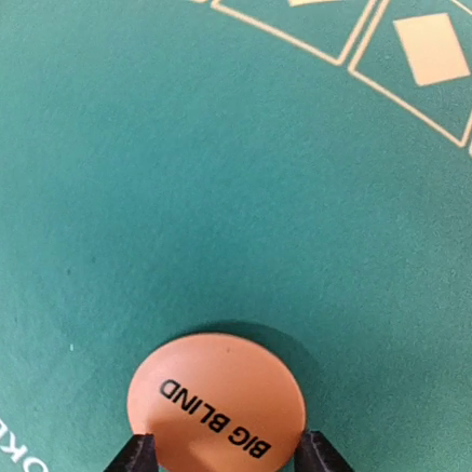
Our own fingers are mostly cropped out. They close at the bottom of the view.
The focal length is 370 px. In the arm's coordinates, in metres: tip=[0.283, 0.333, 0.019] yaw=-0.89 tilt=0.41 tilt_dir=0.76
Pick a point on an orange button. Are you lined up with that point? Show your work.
Orange button: at (219, 401)
Where the gripper would land: (227, 452)
Error right in the image ≈ -0.001 m
Error up in the image ≈ 0.018 m
Image right, in the arm's axes = (cos(yaw), sin(yaw)) = (cos(-0.89), sin(-0.89)) = (0.629, -0.777)
Image up, in the arm's axes = (-sin(yaw), cos(yaw)) = (0.777, 0.629)
Move = error right × image right + error up × image up = -0.001 × (0.629, -0.777) + 0.018 × (0.777, 0.629) = (0.013, 0.012) m
Target = tip + move = (0.283, 0.333) + (0.013, 0.012) = (0.296, 0.345) m
Distance to move = √(0.013² + 0.012²) = 0.018 m
Lined up (within 0.02 m)? 0.018 < 0.02, so yes
